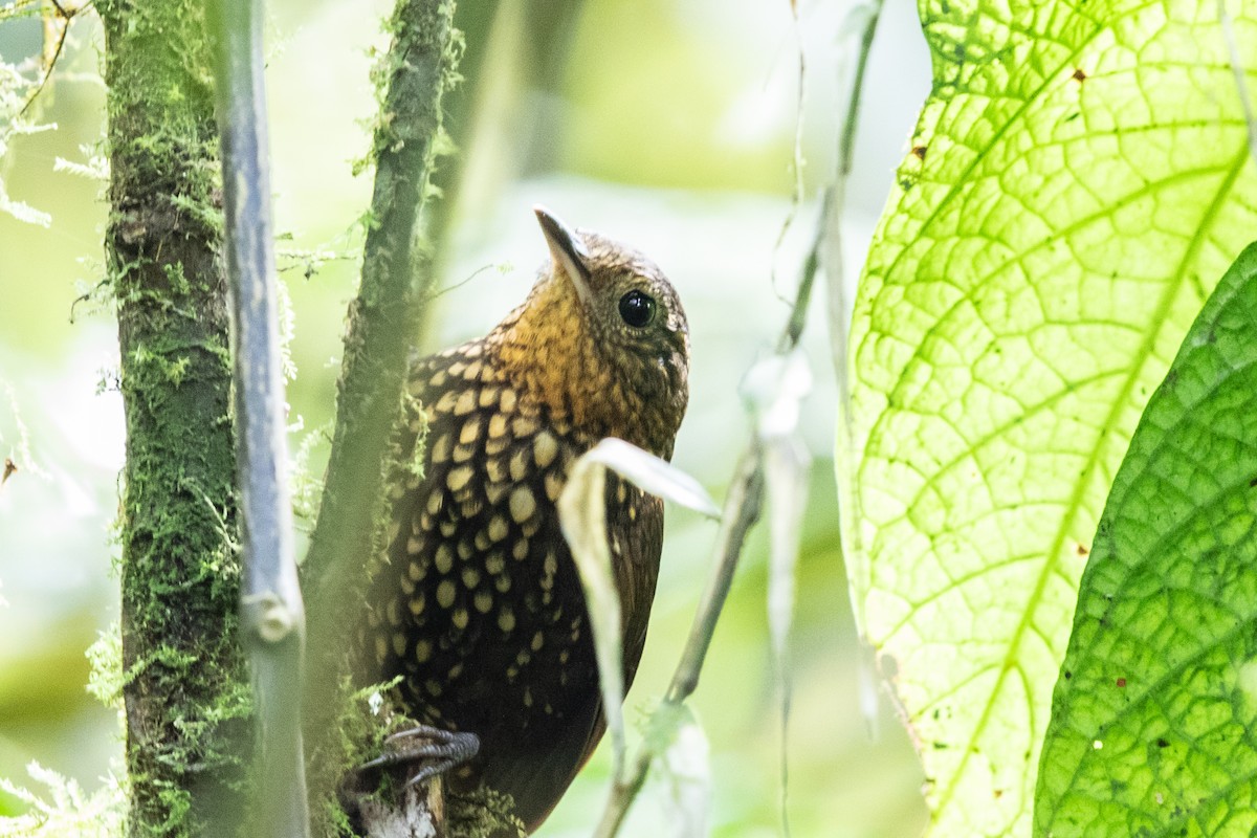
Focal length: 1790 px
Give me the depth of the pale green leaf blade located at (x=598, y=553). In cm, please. 22.5 cm
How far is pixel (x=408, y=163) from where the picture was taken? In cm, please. 25.5 cm
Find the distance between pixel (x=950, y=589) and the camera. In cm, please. 25.7 cm
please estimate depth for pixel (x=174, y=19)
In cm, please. 28.0 cm
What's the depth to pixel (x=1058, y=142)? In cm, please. 25.5 cm
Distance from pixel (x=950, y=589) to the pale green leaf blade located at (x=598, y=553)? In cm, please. 6.0 cm
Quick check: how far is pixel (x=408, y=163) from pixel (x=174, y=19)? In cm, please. 5.4 cm
